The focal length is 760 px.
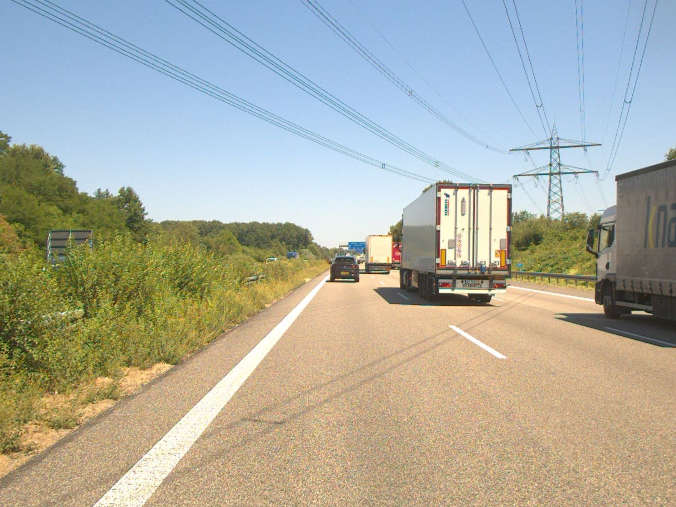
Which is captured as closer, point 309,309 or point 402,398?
point 402,398

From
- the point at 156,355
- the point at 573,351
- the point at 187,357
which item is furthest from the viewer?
the point at 573,351

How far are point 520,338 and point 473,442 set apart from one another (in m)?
8.65

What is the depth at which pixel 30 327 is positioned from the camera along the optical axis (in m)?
8.34

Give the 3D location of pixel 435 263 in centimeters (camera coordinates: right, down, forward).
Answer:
(339, 33, 2618)

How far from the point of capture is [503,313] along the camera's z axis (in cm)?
2154

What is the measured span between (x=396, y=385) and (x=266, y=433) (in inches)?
111

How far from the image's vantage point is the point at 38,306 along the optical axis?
28.5 ft

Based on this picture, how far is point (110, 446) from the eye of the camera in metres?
6.24

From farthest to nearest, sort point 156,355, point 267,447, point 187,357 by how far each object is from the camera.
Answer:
point 187,357
point 156,355
point 267,447

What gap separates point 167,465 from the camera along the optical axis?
18.6 ft

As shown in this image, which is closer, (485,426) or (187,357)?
(485,426)

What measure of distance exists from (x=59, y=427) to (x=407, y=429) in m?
3.10

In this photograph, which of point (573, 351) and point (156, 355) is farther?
point (573, 351)

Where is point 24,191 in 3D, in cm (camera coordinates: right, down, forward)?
(-3312, -623, 8111)

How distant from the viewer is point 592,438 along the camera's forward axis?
6462mm

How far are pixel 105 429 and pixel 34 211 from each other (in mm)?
79739

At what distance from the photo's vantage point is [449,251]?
24652 mm

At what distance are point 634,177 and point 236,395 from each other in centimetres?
1397

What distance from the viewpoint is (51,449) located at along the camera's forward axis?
613 cm

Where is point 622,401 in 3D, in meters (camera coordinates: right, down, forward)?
(3.12, 1.55, 8.22)

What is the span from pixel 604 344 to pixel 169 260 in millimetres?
9319

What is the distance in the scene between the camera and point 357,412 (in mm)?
7583
